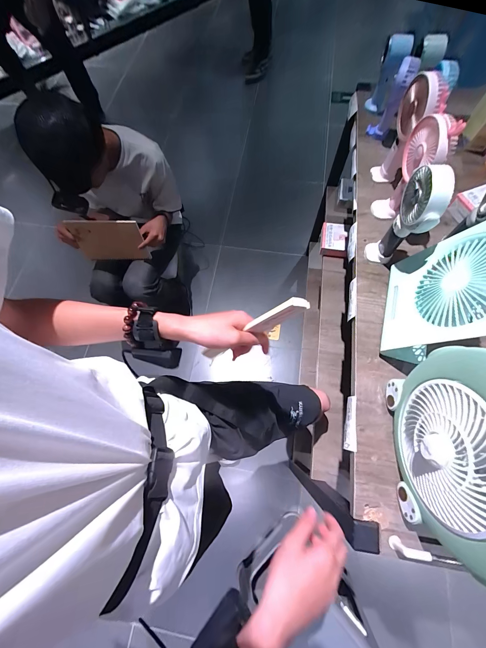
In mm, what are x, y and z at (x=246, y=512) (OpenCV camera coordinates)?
(17, 812, 1155)

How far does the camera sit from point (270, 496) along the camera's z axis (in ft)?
3.849

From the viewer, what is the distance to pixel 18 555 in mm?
165

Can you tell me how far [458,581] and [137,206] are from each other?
1.968 m

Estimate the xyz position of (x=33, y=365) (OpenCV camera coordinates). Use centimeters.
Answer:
(-16.2, 3.2, 20.7)

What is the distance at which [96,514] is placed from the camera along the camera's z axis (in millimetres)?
226

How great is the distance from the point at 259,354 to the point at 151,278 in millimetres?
668

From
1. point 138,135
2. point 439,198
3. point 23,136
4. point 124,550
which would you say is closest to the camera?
point 124,550

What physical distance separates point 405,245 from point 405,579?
51.33 inches

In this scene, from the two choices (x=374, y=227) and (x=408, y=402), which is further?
(x=374, y=227)

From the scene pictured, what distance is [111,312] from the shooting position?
1.194 feet

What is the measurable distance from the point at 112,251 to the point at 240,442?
2.858 ft

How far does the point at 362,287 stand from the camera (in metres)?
0.590

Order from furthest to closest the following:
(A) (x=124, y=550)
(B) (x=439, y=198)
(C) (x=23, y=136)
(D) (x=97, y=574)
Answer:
(C) (x=23, y=136) > (B) (x=439, y=198) > (A) (x=124, y=550) > (D) (x=97, y=574)

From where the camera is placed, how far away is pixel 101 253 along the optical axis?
3.383 ft

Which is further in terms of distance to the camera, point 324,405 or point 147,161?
point 147,161

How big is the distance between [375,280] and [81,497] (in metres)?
0.615

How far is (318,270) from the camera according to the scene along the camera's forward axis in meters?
1.409

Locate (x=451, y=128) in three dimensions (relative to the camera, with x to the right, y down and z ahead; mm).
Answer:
(354, -331, 454)

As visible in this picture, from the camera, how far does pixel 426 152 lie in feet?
1.674

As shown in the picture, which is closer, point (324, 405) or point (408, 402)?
point (408, 402)

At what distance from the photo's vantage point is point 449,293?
43.3cm

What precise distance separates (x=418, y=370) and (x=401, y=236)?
10.76 inches
